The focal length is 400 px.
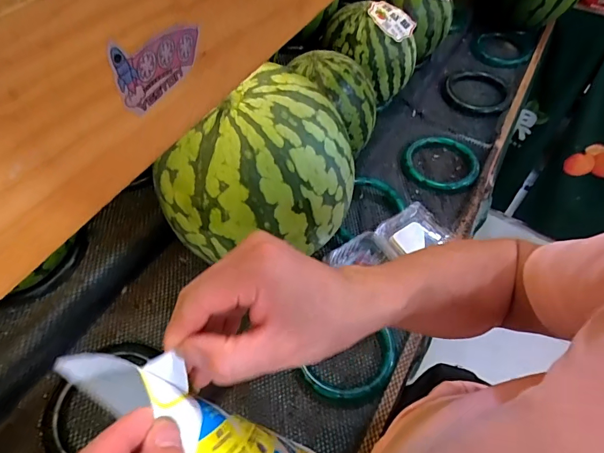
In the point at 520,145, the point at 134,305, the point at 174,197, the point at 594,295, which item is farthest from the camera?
the point at 520,145

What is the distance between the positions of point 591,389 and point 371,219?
493mm

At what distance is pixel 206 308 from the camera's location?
0.22 meters

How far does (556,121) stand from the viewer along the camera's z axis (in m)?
1.40

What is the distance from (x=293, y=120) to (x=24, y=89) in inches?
11.18

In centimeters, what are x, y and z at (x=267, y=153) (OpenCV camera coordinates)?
(-3.4, -7.3, 40.1)

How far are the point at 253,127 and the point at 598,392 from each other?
33.9cm

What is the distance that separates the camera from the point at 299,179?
419mm

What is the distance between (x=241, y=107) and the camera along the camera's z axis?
412 millimetres

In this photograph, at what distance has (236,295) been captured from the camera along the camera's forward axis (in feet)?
0.71

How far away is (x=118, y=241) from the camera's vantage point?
21.76 inches

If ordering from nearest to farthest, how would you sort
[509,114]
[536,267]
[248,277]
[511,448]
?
[248,277] < [511,448] < [536,267] < [509,114]

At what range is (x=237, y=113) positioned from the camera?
0.41 metres

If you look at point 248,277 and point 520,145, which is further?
point 520,145

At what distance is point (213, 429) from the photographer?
0.767ft

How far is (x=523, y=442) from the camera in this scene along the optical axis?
233 mm

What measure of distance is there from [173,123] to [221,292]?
0.345ft

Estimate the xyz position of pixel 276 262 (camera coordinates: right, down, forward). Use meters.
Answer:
(-0.014, 0.020, 0.224)

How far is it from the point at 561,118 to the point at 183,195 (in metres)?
1.47

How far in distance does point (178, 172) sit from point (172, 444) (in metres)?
0.28

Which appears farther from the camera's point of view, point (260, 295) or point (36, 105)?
point (260, 295)

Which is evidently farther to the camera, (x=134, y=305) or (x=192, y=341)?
(x=134, y=305)

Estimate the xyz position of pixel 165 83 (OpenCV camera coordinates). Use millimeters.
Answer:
(-74, -77, 219)
